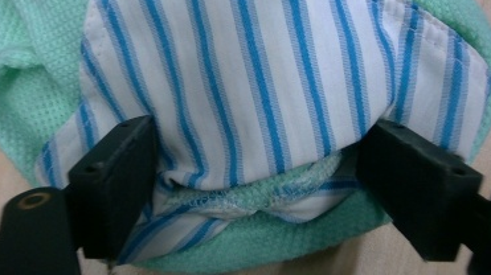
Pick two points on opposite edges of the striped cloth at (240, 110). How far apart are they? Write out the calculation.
Physical size ≈ 12.4 cm
Edge pixels: (77, 110), (482, 110)
Size in pixels = 482 − 77 = 405 px
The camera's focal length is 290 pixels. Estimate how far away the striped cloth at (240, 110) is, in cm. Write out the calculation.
Distance from the camera = focal length × physical size / size in pixels = 290 × 12.4 / 405 = 8.9 cm
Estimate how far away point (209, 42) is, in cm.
8.2
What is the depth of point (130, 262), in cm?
8.7
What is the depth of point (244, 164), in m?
0.084
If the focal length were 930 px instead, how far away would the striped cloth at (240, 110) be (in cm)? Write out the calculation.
Distance from the camera = focal length × physical size / size in pixels = 930 × 12.4 / 405 = 28.5 cm
